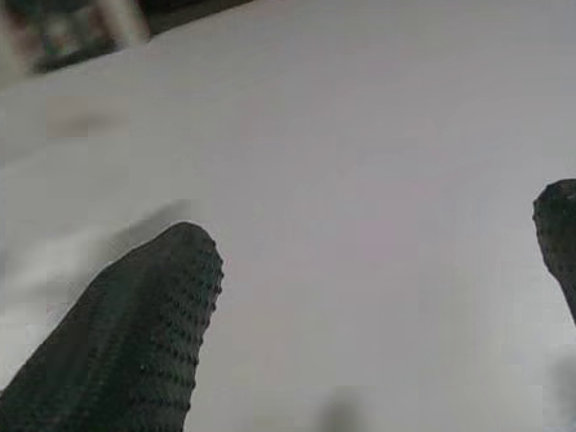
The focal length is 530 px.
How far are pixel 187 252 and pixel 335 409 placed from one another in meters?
0.105

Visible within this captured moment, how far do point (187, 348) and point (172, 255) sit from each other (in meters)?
0.015

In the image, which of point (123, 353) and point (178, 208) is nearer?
point (123, 353)

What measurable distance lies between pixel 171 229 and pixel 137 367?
0.029 m

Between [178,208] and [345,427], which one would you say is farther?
[178,208]

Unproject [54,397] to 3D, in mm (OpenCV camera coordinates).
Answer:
(-26, 20, 61)

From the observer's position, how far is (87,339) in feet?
0.218

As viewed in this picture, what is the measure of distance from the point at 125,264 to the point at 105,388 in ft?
0.070

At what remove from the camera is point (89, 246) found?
0.999ft

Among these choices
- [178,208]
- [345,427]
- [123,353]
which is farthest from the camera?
[178,208]

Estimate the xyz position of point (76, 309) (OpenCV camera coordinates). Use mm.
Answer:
(-27, 12, 72)

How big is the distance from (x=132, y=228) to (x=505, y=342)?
21.4 cm

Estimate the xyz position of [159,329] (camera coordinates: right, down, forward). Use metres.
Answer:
(-0.017, 0.015, 0.074)

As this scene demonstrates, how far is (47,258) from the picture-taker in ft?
0.999

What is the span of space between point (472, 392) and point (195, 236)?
11.5 centimetres

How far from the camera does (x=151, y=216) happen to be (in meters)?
0.315

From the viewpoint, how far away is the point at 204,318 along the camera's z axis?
0.306 ft

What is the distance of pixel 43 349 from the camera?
0.067 m

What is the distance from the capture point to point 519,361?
0.166 m

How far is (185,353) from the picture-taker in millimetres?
83

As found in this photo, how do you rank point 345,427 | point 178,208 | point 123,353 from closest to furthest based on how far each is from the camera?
point 123,353, point 345,427, point 178,208

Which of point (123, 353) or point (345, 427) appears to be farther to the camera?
point (345, 427)

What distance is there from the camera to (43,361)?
65 millimetres
